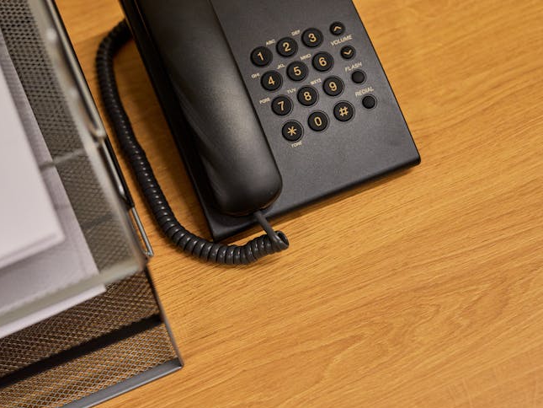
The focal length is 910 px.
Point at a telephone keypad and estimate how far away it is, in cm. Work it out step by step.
Location: (303, 73)
Edge pixels: (279, 40), (343, 121)
Size in pixels = √((343 − 279)² + (121 − 40)²) = 103 px
Actual size ≈ 7.1 cm
Depth = focal length × actual size ÷ size in pixels = 910 × 7.1 ÷ 103 = 62.7 cm
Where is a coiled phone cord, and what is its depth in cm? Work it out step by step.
Location: (153, 185)
Edge pixels: (96, 58), (234, 264)
Size in pixels = √((234 − 96)² + (264 − 58)²) = 248 px
Actual size ≈ 16.8 cm
Depth = focal length × actual size ÷ size in pixels = 910 × 16.8 ÷ 248 = 61.6 cm
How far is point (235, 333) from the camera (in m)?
0.61
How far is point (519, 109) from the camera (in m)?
0.64
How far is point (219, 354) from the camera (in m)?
0.60
